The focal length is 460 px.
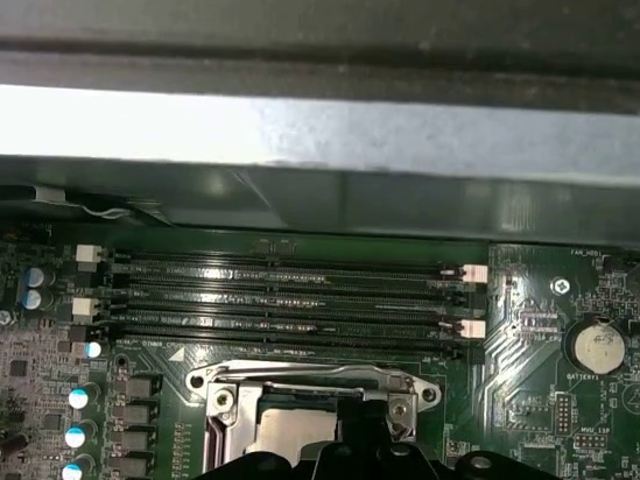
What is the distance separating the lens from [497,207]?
12.3 cm

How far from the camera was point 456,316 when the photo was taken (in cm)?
17.8

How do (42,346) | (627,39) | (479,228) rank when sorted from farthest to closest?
(42,346) → (479,228) → (627,39)

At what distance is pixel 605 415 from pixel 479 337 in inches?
2.67

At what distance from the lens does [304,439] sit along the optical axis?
0.18 meters

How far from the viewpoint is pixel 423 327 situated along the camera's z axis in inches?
7.24

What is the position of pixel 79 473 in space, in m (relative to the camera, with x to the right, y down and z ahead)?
(-0.093, 0.090, 0.179)

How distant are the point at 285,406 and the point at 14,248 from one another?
0.429 ft

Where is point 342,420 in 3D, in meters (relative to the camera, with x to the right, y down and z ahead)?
(0.007, 0.054, 0.139)

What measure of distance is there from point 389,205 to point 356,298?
6.9 cm

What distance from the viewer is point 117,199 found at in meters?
0.17

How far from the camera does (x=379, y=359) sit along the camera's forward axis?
0.608 ft

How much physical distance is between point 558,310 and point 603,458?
61mm

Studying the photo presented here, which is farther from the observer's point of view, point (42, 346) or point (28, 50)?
point (42, 346)

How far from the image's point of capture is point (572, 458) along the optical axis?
18.1 centimetres

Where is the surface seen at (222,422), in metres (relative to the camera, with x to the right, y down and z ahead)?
(-0.039, 0.073, 0.184)

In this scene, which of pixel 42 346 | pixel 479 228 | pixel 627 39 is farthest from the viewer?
pixel 42 346

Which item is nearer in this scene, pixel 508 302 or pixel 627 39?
pixel 627 39

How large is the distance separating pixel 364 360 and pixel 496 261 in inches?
2.65

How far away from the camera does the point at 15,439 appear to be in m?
0.18

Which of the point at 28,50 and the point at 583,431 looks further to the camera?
the point at 583,431

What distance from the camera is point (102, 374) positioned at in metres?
0.19

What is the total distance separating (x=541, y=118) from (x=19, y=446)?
222 millimetres
